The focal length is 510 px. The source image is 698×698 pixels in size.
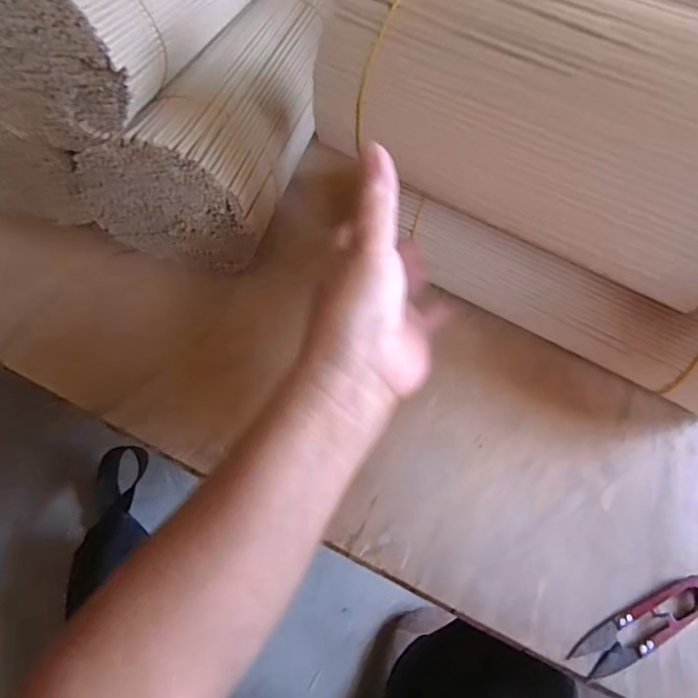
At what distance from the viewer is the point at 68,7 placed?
0.295m

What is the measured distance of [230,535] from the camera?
0.232 metres

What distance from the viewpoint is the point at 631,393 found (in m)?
0.409

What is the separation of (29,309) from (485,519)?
15.23 inches

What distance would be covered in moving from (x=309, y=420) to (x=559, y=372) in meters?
0.263

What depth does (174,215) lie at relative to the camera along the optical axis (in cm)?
40.6

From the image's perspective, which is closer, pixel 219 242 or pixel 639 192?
pixel 639 192

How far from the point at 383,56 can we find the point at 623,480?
0.328 m

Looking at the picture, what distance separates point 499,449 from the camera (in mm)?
374

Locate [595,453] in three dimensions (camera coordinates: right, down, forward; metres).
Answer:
(0.184, 0.078, 0.379)

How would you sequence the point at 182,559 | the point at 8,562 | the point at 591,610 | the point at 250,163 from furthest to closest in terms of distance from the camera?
1. the point at 8,562
2. the point at 250,163
3. the point at 591,610
4. the point at 182,559

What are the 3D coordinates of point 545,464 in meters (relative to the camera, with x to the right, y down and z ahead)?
(0.143, 0.084, 0.370)

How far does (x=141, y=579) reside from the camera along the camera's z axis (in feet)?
0.744

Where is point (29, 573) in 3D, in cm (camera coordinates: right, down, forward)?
(-47.3, 33.2, 76.8)

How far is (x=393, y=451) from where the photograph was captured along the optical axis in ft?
1.196

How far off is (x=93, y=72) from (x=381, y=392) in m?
0.281

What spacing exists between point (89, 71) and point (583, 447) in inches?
16.88

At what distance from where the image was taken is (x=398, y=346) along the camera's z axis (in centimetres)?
24.7

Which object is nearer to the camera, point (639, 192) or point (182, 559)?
point (182, 559)

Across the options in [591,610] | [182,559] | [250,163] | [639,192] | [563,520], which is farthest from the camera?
[250,163]

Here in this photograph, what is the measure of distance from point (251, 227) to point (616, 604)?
1.187 feet

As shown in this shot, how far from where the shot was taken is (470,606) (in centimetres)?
31.2

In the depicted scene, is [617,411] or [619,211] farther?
[617,411]
